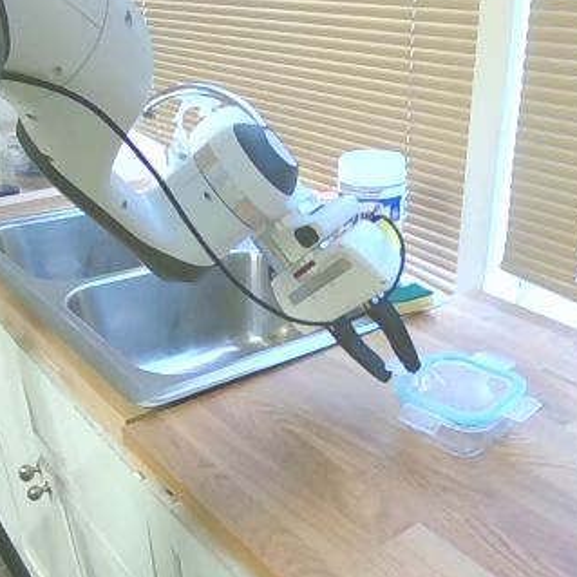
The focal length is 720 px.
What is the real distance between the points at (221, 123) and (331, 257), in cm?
17.3
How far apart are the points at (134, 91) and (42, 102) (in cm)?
6.3
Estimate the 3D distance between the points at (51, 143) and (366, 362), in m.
0.443
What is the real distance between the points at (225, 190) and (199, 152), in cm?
5.0
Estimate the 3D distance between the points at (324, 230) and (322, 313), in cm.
13.7
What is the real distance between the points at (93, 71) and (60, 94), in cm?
2.7
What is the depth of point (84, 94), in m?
0.476
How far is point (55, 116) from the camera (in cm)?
48.9
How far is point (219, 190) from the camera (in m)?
0.665
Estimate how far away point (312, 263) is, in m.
0.784
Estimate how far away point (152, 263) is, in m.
0.685
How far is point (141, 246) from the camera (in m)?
0.667
